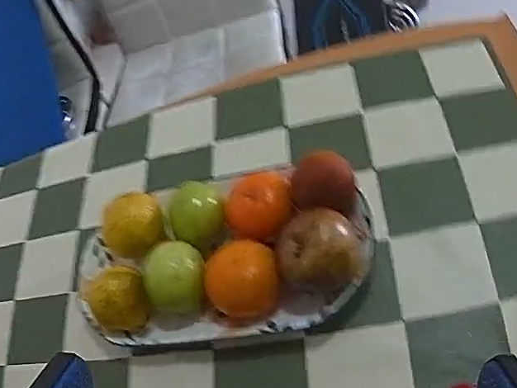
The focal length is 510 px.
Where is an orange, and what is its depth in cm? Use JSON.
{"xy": [238, 273], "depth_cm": 39.0}
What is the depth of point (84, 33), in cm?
203.4
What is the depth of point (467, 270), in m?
0.402
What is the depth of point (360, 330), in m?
0.401
